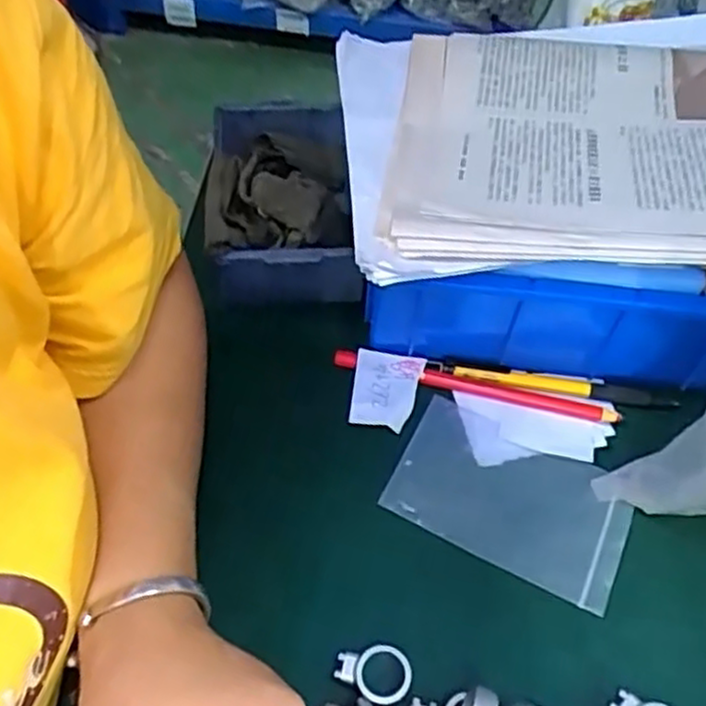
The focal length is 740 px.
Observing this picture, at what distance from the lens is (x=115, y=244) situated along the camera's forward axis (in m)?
0.270

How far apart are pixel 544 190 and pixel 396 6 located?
2.313 meters

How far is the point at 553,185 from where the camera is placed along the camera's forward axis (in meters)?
0.403

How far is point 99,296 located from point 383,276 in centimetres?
14.9

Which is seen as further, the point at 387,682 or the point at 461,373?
the point at 461,373

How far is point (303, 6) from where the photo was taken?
2341 mm

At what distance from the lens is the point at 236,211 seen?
1.504 ft

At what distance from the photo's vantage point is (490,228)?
37.3cm

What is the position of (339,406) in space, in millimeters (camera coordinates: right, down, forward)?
(-8, 32, 432)

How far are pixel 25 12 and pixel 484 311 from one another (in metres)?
0.305

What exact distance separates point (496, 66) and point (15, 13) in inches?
13.73

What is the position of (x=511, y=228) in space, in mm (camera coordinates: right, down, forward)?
(80, -63, 372)

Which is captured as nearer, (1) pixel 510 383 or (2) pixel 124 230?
(2) pixel 124 230

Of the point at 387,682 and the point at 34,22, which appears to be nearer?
the point at 34,22

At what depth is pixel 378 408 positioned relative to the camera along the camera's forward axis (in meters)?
0.421

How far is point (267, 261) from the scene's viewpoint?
0.435 meters

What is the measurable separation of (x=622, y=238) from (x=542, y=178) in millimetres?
69

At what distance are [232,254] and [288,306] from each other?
6.1 centimetres

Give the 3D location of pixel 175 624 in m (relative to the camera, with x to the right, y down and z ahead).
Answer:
(-0.062, 0.095, 0.256)

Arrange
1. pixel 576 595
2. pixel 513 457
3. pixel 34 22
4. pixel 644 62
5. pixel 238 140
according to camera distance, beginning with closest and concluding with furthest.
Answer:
pixel 34 22 < pixel 576 595 < pixel 513 457 < pixel 644 62 < pixel 238 140

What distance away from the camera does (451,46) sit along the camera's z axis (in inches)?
19.62

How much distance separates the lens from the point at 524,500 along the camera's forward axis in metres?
0.402

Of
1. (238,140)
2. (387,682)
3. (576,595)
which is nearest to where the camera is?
(387,682)
